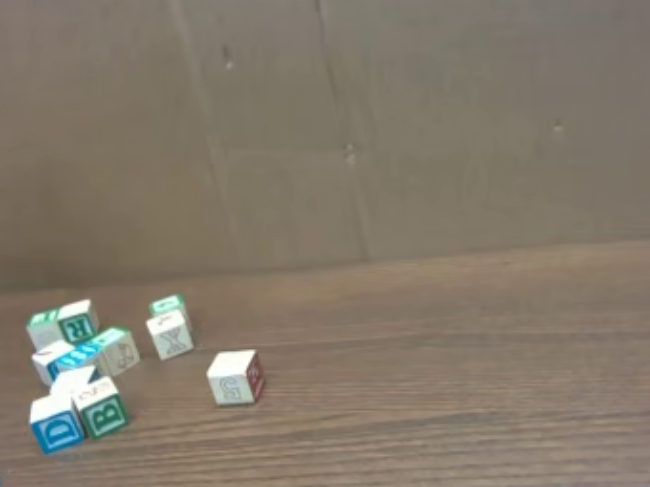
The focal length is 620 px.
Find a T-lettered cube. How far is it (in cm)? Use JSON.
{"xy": [236, 371], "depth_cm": 45.4}
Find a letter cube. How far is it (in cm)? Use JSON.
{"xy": [52, 415], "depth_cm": 45.2}
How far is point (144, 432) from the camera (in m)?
0.460
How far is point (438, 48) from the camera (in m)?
0.540
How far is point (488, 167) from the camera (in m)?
0.575
